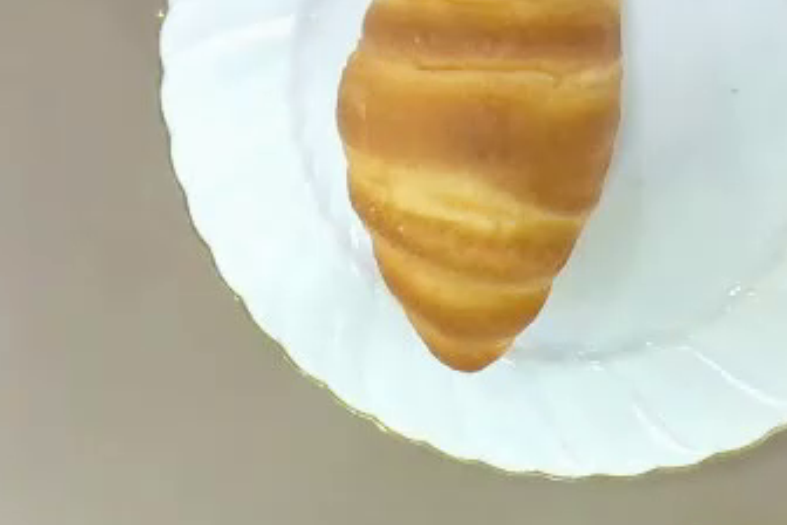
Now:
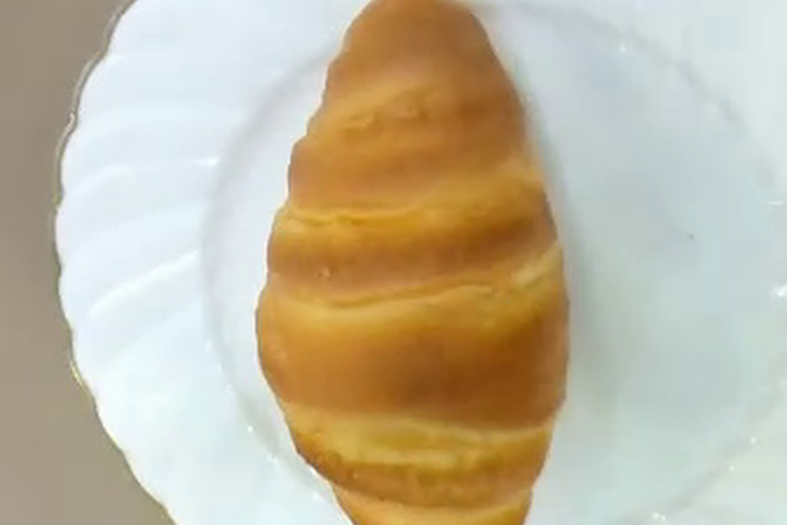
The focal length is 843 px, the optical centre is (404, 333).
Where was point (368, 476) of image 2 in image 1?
[413, 230]
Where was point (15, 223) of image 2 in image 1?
out of view
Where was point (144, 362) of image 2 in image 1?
[223, 109]
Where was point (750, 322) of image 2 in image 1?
[772, 179]
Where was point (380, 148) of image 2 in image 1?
out of view
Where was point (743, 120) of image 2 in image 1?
out of view
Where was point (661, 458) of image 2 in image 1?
[669, 287]
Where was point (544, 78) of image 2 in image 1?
out of view
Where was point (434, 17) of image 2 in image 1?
out of view
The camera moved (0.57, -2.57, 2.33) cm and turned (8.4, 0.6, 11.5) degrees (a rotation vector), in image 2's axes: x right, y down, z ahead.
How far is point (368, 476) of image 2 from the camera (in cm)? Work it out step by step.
In image 1: (413, 230)
Lens distortion: small
With the camera's turn undone = (413, 230) rotated by (-8.4, -0.6, -11.5) degrees = (396, 354)
Disparity in y = 354 - 476 = -122 px
Pixels from centre = 354 - 333 = 21 px
Depth = (focal length * move down - pixels from centre * move ahead) / disparity = (843 * (-2.57) - 21 * 2.33) / (-122) = (-2166.51 - 48.93) / (-122) = -2215.44 / (-122) = 18.2 cm
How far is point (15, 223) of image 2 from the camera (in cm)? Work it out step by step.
In image 1: out of view, so can't triangulate
Estimated depth: about 22.0 cm
